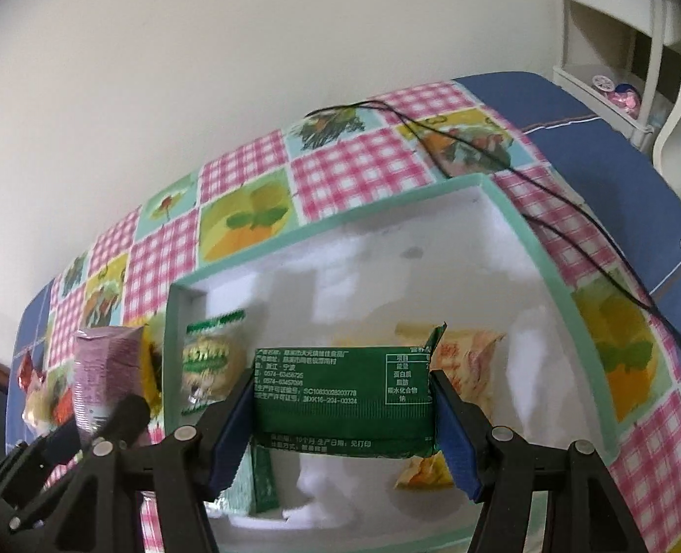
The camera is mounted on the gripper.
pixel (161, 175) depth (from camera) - 38cm
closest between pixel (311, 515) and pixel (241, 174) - pixel (311, 515)
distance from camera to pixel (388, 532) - 13cm
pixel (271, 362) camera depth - 11cm
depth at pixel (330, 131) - 33cm
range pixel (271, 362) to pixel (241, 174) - 29cm
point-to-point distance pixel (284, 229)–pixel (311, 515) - 23cm
